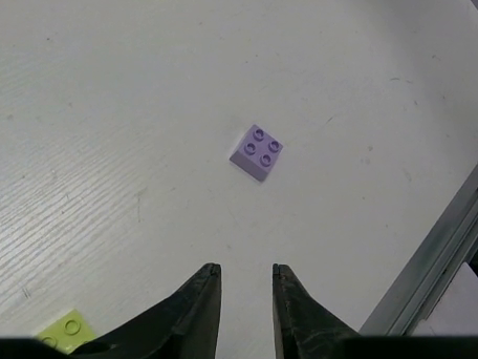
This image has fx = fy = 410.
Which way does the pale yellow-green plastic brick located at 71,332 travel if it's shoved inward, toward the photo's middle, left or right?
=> Right
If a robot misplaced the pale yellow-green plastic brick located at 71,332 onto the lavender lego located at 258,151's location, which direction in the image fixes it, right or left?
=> Left
